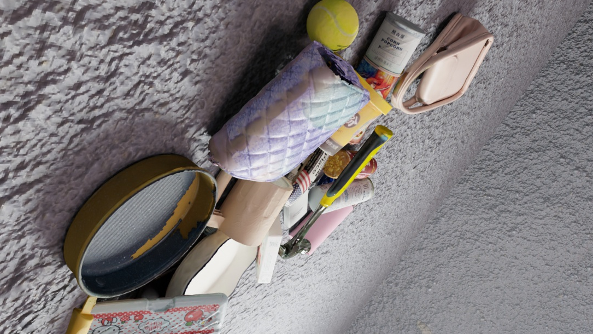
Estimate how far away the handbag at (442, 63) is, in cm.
105.7
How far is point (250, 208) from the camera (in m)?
0.707
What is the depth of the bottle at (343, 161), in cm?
101.6
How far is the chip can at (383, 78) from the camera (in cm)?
83.5
